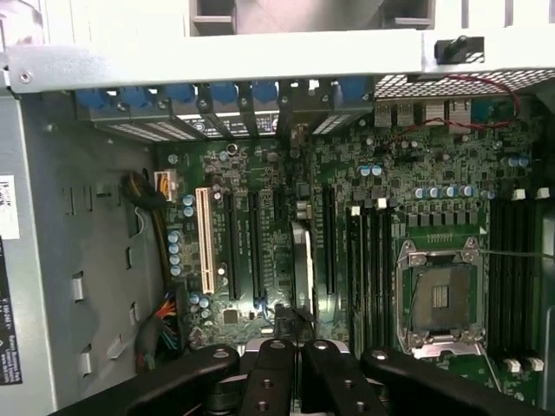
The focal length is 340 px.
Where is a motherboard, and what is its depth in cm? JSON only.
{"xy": [375, 233], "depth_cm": 28.6}
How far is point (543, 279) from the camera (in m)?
0.30
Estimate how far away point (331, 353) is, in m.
0.10
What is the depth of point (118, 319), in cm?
21.0
